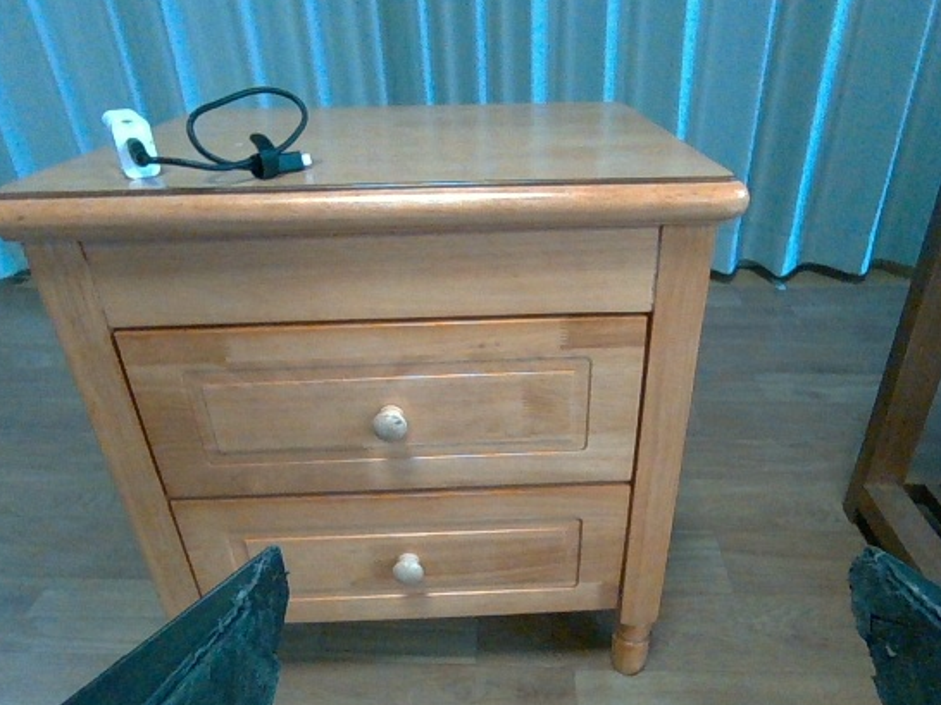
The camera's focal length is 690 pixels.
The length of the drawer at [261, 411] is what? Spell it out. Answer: thirty-seven centimetres
